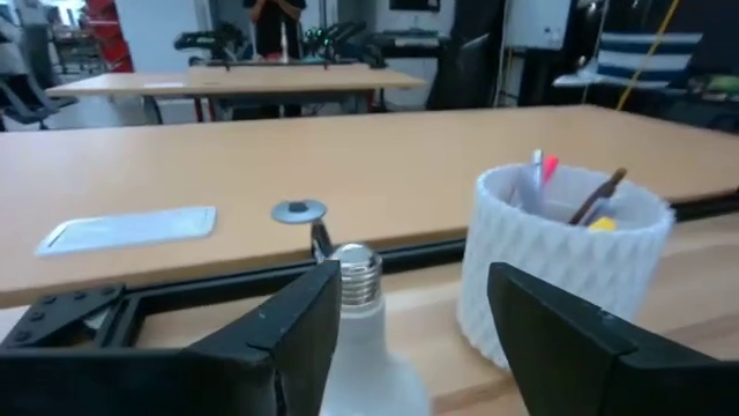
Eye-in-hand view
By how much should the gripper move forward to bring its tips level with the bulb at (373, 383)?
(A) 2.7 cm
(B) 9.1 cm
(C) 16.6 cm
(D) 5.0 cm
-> D
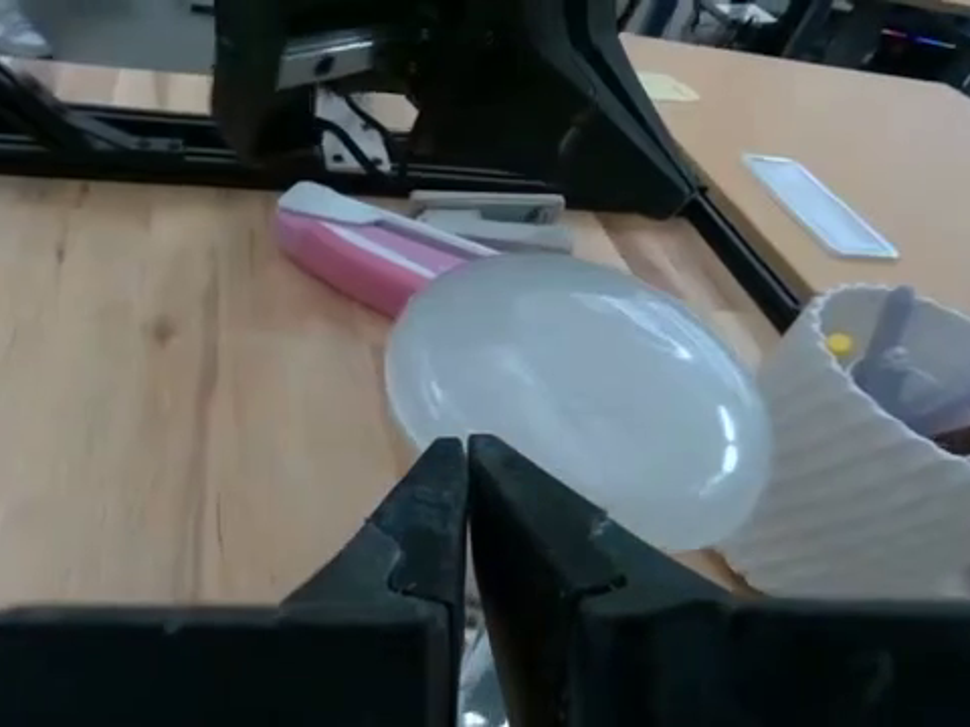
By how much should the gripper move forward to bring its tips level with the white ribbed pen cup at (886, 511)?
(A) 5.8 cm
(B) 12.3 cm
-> B
